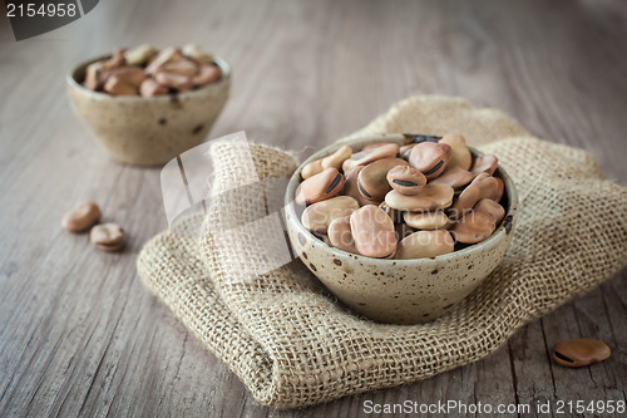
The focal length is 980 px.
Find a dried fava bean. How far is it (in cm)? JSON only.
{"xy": [421, 198], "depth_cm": 34.4}
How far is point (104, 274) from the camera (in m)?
0.411
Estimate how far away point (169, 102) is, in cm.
46.8
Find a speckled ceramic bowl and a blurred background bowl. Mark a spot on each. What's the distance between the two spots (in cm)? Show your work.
Speckled ceramic bowl: at (399, 275), depth: about 33.7 cm
Blurred background bowl: at (148, 118), depth: about 47.1 cm
Gap across the image: about 12.7 cm
Depth gap = 47.1 - 33.7 = 13.4 cm
Total distance = sqrt(gap across the image^2 + depth gap^2) = sqrt(12.7^2 + 13.4^2) = 18.5 cm
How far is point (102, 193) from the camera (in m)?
0.472
